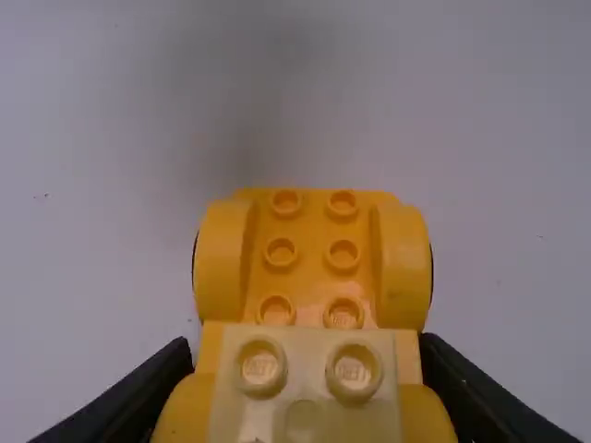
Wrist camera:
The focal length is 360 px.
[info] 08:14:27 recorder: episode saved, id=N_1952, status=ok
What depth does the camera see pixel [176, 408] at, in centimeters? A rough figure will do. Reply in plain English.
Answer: The camera sees pixel [176, 408] at a depth of 6 cm.
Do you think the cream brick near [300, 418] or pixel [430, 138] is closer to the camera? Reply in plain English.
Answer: Of the two, the cream brick near [300, 418] and pixel [430, 138], the one nearest the camera is the cream brick near [300, 418].
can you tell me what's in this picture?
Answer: a yellow toy vehicle base with a pale block at its near end sits on a plain light surface, with dark gripper fingers on either side.
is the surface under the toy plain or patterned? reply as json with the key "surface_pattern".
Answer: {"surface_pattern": "plain"}
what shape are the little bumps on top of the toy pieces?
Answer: they're round, like short cylinders.
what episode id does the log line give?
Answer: the episode id is N_1952.
